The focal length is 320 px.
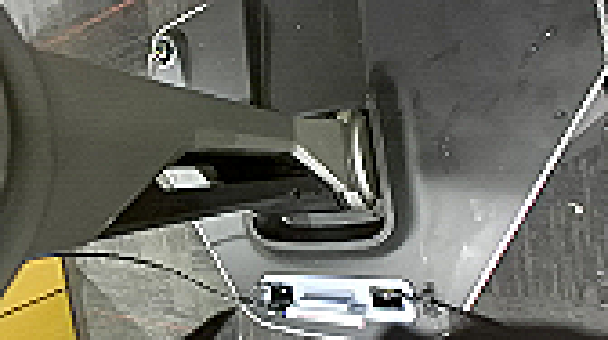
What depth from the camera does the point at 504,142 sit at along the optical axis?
345 mm

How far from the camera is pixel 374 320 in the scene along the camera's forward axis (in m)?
0.411

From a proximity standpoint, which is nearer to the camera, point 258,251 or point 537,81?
point 537,81

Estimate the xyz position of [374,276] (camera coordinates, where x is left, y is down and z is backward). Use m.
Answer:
(-0.105, 0.137, -0.416)

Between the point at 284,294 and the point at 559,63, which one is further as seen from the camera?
the point at 284,294

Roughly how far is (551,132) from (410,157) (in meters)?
0.141

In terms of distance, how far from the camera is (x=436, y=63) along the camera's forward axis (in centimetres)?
37.7

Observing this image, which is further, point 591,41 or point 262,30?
point 262,30

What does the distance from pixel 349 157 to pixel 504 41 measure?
212 millimetres

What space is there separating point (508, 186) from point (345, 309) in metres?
0.240

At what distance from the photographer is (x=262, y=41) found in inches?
20.89

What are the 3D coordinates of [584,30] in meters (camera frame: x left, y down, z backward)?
(-0.288, -0.142, -0.312)

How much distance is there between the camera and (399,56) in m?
0.397

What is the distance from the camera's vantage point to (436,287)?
1.254 feet

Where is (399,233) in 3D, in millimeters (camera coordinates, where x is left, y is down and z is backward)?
(-132, 76, -399)

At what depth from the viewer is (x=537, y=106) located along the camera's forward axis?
0.330 meters

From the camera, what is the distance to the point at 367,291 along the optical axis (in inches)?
16.45

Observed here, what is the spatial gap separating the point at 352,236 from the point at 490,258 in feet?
0.515

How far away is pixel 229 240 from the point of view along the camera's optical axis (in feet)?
1.726

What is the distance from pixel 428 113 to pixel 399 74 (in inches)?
2.47

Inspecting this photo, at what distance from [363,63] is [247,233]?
31.1 centimetres
